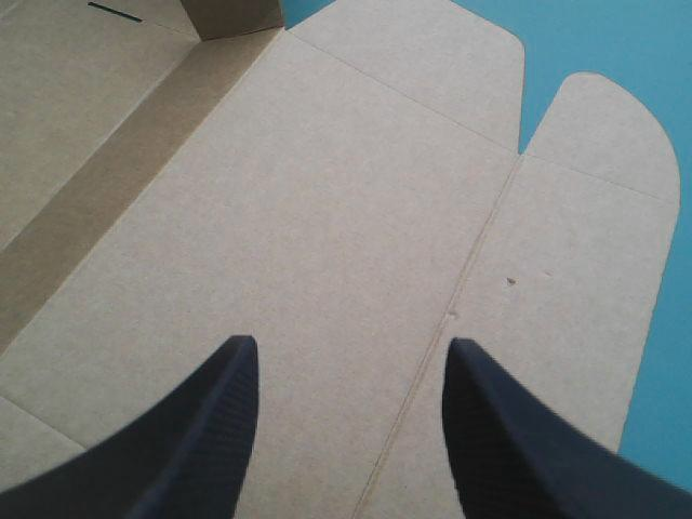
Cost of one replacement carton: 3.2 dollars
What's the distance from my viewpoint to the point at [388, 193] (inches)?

13.5 inches

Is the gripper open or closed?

The gripper is open, with a wide gap between its two fingers.

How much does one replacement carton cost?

One replacement carton costs 3.2 dollars.

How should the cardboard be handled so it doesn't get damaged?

Hold it gently and fold only along the creases.

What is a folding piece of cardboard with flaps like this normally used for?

It is normally used as a box for packing or storing things.

